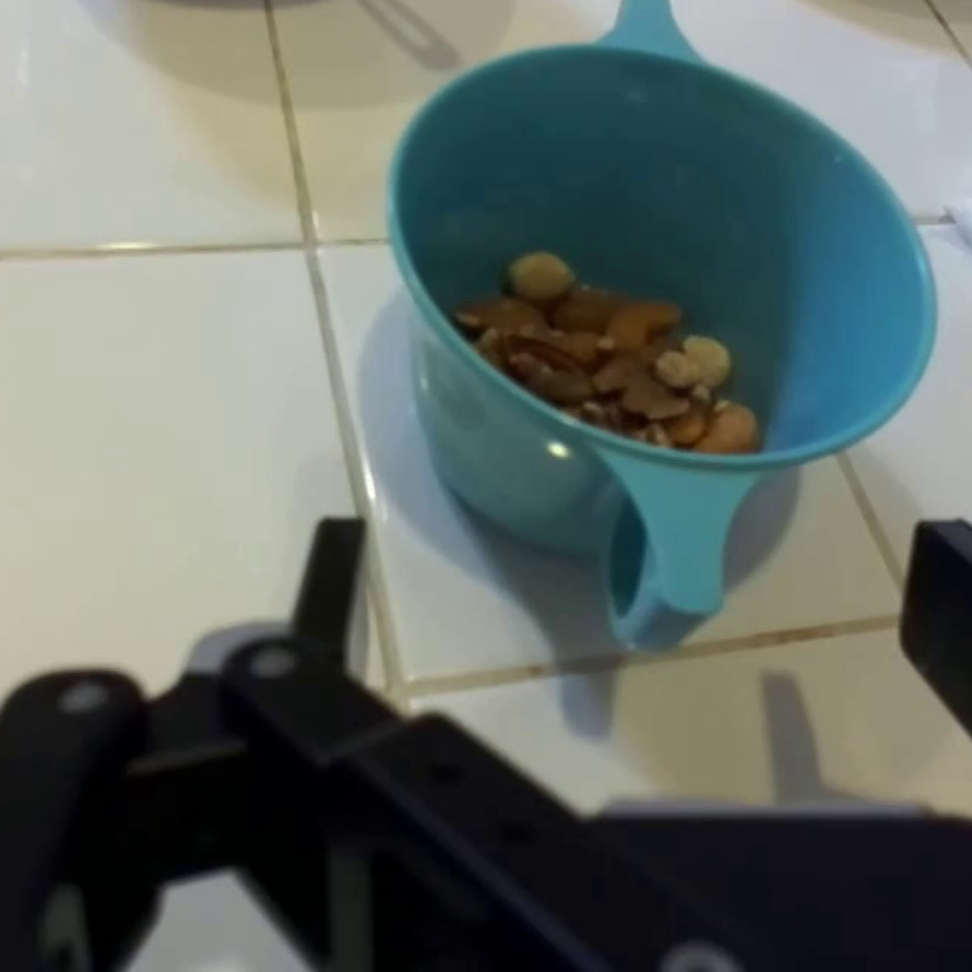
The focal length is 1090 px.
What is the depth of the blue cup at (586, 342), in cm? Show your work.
Real span ~ 10.0 cm
Opposite edges: (451, 494), (797, 106)
Span in pixels = sqrt((797 - 451)**2 + (494 - 106)**2) = 520 px
Depth = focal length * real span / span in pixels = 1090 * 10.0 / 520 = 21.0 cm
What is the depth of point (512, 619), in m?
0.209
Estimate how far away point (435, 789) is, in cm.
8.9
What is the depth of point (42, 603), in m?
0.196
